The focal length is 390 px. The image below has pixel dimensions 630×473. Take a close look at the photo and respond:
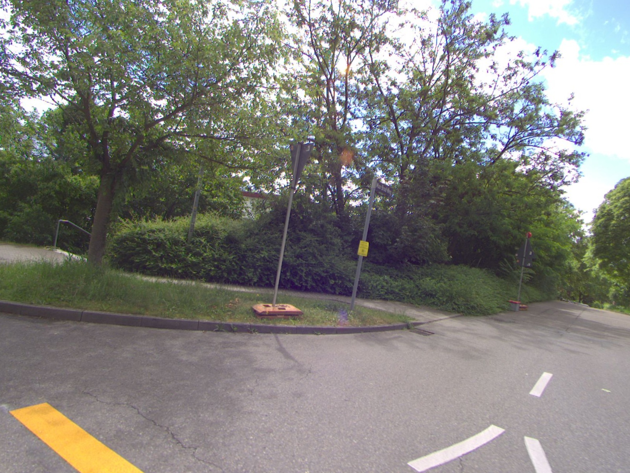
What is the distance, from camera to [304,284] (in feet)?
36.5

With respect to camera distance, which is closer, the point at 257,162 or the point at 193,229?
the point at 257,162

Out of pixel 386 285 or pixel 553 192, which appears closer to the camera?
pixel 386 285

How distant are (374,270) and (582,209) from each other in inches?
2236

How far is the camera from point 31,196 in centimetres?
1468

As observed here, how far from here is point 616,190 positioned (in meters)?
31.0

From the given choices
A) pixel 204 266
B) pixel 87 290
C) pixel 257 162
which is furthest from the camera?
pixel 204 266

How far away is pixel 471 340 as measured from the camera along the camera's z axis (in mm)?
7797

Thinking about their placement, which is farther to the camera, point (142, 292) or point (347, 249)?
point (347, 249)

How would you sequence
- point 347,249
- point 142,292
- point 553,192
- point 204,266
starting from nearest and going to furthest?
point 142,292, point 204,266, point 347,249, point 553,192

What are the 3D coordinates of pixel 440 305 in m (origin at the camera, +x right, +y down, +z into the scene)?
(3.81, 2.02, 11.61)

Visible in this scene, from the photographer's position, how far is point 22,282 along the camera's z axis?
21.4ft

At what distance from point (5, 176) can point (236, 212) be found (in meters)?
9.28

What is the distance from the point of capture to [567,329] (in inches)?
463

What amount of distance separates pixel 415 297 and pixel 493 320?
7.58 feet

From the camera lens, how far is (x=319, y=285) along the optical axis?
37.7ft

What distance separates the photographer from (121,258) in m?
10.7

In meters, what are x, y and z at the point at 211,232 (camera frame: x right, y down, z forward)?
(-3.06, -0.11, 11.71)

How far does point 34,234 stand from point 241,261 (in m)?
8.16

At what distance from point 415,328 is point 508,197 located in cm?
1370

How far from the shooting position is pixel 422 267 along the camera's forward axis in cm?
1423

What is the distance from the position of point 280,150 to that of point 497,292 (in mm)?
9966

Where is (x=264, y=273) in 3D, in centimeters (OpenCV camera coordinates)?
(-143, 102, 1118)
